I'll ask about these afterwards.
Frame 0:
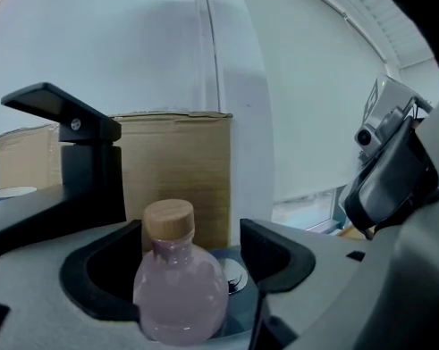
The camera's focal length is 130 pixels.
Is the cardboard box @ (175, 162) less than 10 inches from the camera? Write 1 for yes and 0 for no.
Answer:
1
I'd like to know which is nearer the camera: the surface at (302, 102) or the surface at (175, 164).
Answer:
the surface at (175, 164)
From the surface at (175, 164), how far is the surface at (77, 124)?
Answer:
roughly 5.2 inches
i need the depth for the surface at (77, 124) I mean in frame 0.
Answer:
roughly 2.3 inches
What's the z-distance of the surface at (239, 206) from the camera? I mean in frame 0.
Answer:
roughly 9.1 inches
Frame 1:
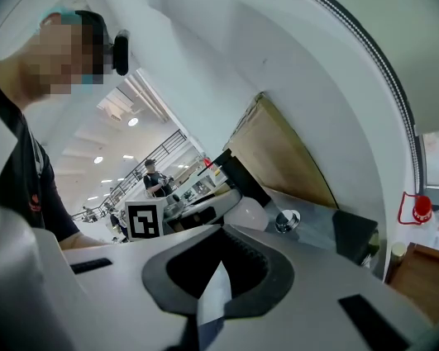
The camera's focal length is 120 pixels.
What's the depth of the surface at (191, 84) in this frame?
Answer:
roughly 17.4 inches
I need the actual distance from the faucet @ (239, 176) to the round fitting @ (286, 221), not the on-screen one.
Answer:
roughly 5.8 inches
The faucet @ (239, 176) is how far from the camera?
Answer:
roughly 11.8 inches
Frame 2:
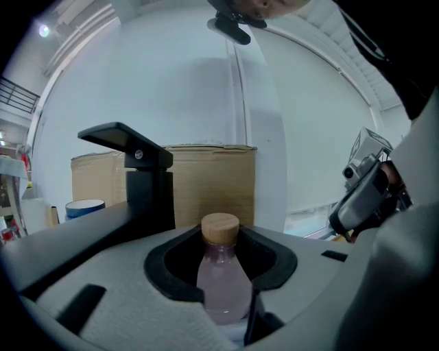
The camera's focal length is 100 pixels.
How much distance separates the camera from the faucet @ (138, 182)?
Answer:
roughly 3.3 inches
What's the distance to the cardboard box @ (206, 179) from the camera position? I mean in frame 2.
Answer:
roughly 7.6 inches
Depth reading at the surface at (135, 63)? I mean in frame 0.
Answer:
roughly 6.7 inches
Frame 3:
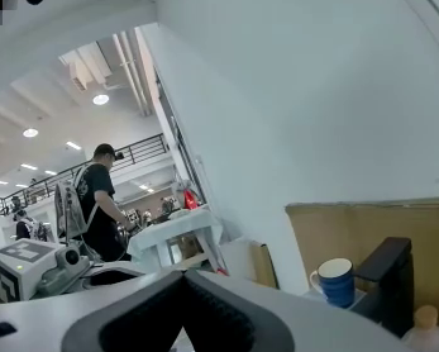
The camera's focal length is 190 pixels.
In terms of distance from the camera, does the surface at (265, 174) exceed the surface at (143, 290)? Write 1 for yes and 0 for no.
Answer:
1
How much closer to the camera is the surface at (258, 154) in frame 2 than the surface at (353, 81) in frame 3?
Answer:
4.0 inches
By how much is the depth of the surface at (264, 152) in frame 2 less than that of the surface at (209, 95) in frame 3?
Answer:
33.7 inches
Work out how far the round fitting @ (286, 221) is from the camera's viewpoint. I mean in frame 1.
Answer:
roughly 7.7 inches
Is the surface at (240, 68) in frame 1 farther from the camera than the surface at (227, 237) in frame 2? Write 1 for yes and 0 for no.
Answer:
1
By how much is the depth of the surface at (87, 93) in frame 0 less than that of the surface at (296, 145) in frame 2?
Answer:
12.4 inches
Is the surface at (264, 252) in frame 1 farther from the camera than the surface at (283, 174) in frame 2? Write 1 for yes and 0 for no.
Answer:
0
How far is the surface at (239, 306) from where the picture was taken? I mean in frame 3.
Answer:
roughly 2.7 inches
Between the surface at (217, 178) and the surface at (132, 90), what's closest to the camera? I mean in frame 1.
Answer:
the surface at (217, 178)
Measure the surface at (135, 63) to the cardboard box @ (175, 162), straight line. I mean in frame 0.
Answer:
roughly 8.4 inches
